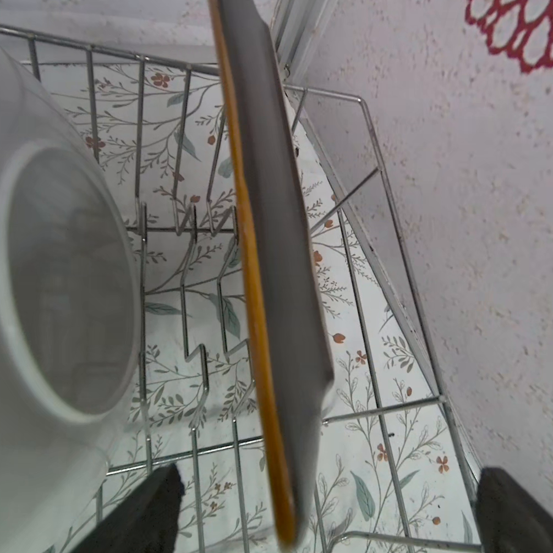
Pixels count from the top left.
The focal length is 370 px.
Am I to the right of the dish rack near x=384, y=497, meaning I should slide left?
No
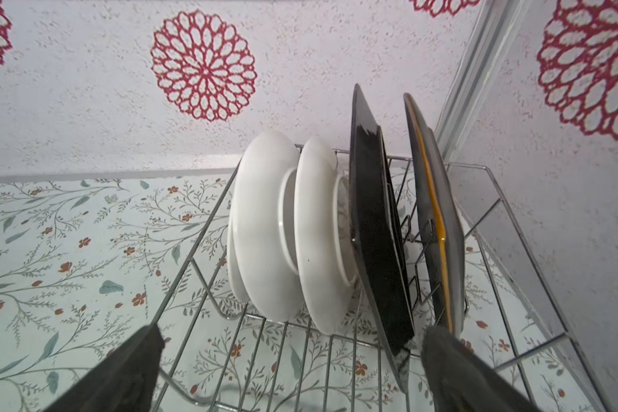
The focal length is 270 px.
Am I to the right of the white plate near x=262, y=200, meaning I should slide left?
Yes
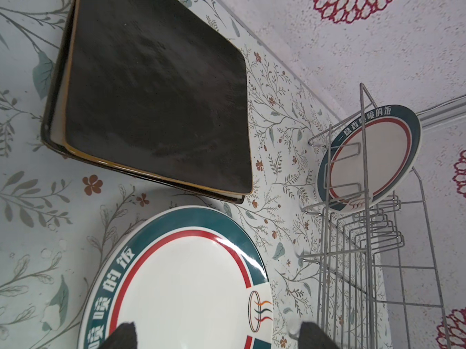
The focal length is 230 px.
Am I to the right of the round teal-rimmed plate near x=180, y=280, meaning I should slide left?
Yes
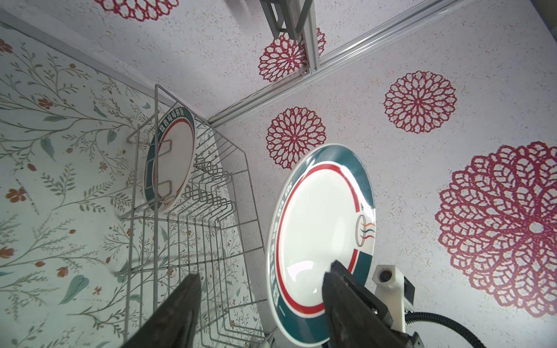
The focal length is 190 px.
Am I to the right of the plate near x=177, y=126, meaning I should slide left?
Yes
